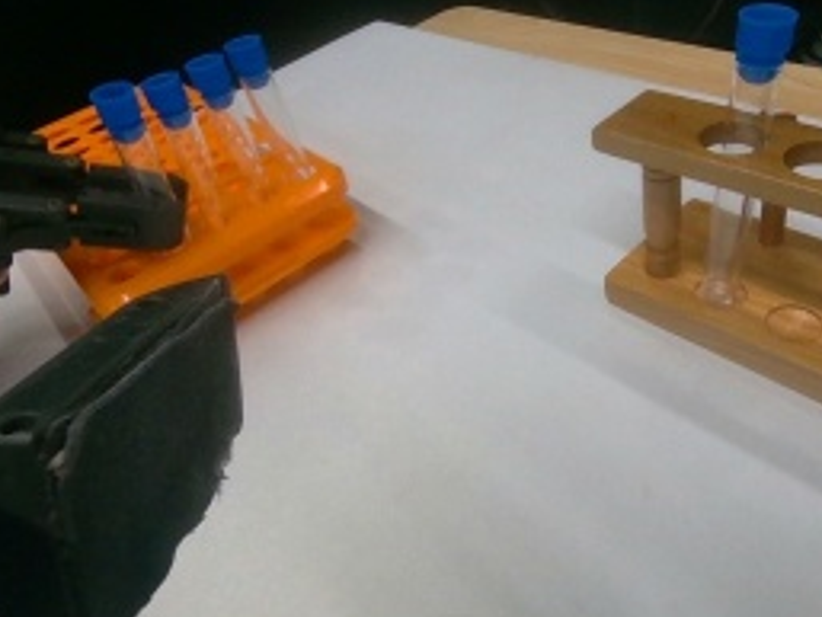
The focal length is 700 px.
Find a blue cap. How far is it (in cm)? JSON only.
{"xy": [766, 20], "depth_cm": 19.9}
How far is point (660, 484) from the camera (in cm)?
23.0
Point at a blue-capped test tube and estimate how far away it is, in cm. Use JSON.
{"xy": [116, 94], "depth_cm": 27.1}
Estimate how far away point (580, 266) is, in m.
0.324
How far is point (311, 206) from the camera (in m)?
0.330
